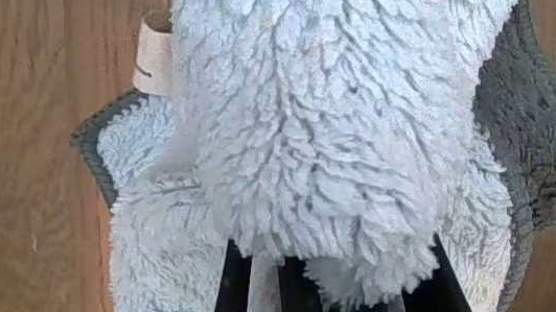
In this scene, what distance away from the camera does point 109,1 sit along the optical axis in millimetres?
439

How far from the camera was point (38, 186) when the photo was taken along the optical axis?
0.482m

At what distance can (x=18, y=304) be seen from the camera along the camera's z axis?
516 millimetres

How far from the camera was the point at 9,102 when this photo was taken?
1.510 feet

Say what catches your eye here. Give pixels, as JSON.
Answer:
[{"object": "cloth", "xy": [326, 63]}]

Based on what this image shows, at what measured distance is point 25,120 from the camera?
46.5 cm

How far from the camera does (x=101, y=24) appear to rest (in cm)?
44.5

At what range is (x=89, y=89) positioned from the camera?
45.9 centimetres
